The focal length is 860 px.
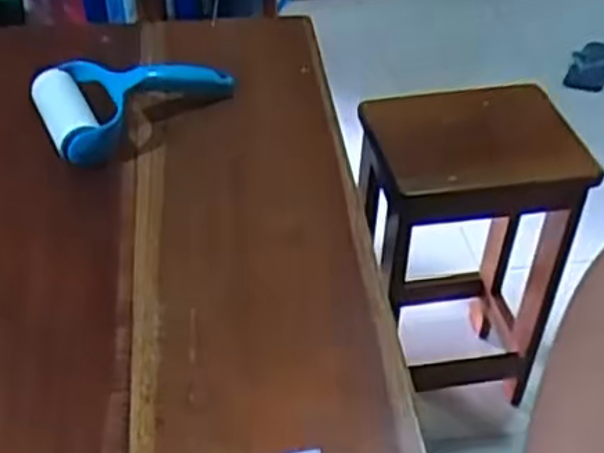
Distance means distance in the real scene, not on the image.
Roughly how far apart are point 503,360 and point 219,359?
3.393 ft

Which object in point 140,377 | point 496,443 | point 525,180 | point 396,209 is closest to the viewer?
point 140,377

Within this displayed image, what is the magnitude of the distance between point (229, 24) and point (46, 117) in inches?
10.15

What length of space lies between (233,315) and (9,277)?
0.174 meters

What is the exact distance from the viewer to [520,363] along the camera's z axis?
1500mm

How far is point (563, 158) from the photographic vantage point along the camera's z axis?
4.102ft

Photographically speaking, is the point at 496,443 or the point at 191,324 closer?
the point at 191,324

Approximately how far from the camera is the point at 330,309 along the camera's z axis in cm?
64.3

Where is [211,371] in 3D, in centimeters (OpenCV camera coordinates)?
(-6.3, 10.1, 59.5)

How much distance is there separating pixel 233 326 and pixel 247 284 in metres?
0.043

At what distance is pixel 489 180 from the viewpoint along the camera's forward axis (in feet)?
4.025

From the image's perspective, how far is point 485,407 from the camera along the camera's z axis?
1.589 metres

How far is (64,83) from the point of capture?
798 mm

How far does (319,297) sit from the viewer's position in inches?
25.59

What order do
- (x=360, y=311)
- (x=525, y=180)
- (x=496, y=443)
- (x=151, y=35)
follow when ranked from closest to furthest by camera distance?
(x=360, y=311) < (x=151, y=35) < (x=525, y=180) < (x=496, y=443)

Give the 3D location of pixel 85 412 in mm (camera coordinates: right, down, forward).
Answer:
(-149, 128, 581)

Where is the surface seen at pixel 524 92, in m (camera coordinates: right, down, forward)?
(0.344, -0.210, 1.376)

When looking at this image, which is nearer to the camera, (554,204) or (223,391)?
(223,391)

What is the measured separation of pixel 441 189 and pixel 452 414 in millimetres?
535

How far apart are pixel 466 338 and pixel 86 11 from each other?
3.165 feet

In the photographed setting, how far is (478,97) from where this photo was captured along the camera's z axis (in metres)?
1.435

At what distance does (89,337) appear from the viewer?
0.625 meters

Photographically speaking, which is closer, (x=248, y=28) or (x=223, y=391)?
(x=223, y=391)
